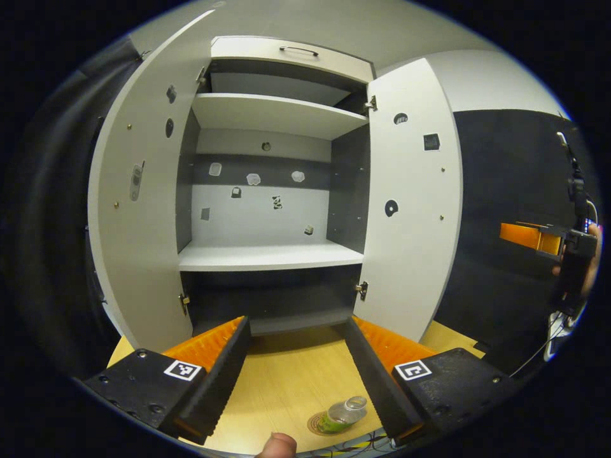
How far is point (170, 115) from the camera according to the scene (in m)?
0.222

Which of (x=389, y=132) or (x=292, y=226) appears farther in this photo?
(x=292, y=226)

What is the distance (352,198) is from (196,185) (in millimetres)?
498

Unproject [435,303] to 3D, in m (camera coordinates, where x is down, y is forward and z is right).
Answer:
(0.154, 0.295, 0.240)

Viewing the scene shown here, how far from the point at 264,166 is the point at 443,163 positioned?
54.1cm

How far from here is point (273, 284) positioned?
0.720 metres

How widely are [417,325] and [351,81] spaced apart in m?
0.751

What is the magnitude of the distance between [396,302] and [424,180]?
11.70 inches

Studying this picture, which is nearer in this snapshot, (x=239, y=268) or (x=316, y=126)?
(x=239, y=268)

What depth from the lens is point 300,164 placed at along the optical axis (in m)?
0.693

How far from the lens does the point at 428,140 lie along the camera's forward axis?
12.23 inches

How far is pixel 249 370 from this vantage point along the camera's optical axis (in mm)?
425

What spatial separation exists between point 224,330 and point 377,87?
2.199 ft

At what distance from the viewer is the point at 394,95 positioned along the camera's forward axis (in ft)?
1.208

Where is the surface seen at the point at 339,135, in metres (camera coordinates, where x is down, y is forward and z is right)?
(-0.376, 0.643, 0.123)

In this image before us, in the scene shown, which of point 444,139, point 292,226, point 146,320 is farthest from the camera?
point 292,226

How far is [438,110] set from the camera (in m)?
0.267

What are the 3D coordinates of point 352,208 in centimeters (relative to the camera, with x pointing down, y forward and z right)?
(-6.8, 59.5, 14.2)

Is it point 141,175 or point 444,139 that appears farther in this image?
point 444,139

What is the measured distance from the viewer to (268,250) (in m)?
0.558

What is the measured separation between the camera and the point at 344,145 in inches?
24.97

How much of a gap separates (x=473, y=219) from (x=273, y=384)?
1238 mm

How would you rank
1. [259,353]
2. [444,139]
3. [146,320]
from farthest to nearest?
[259,353], [444,139], [146,320]
